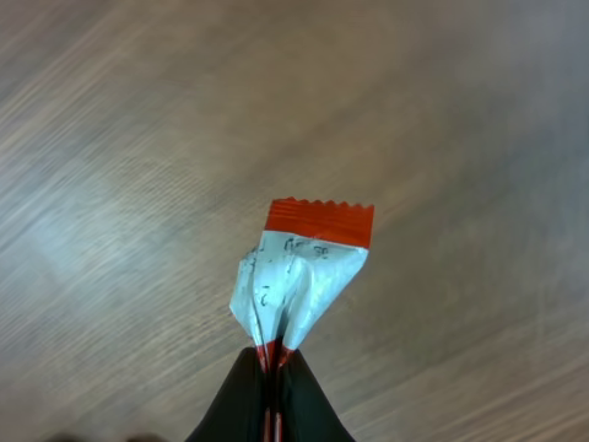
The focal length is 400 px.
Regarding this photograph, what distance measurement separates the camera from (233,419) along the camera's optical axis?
0.061m

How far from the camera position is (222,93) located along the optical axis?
18.0 cm

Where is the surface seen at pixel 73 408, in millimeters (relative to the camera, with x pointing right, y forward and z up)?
(-129, 224, -109)

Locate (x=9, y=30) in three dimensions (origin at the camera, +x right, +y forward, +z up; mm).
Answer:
(-131, 174, 88)

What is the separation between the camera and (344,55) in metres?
0.176

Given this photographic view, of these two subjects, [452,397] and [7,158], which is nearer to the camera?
[7,158]

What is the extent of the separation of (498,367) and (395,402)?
56 mm

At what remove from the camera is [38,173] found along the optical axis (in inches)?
7.49

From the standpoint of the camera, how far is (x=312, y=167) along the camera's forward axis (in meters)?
0.188

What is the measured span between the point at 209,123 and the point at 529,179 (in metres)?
0.150

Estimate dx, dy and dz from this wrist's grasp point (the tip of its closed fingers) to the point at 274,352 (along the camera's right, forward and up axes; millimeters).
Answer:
(2, -13, 7)

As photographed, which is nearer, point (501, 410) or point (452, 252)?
point (452, 252)

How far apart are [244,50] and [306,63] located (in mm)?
28

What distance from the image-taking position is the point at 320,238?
0.279 ft

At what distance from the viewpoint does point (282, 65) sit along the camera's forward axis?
17.7 centimetres

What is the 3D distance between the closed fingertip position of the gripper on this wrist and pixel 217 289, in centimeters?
11.5

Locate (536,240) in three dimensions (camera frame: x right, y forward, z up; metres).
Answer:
(0.115, 0.196, -0.009)

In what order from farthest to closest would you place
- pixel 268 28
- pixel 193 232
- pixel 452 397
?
pixel 452 397
pixel 193 232
pixel 268 28

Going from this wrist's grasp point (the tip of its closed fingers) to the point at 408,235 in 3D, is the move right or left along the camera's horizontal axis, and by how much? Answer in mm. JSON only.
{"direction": "right", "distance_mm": 60}

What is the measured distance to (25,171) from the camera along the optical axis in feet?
0.623

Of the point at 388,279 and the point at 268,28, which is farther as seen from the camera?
the point at 388,279

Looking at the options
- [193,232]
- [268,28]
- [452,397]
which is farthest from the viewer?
[452,397]

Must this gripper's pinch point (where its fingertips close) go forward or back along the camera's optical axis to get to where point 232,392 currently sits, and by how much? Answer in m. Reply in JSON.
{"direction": "back", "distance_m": 0.026}

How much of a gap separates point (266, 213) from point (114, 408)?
14.7 centimetres

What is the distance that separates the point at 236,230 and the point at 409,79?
106mm

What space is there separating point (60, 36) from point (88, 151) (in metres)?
0.053

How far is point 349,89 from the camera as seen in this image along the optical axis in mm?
179
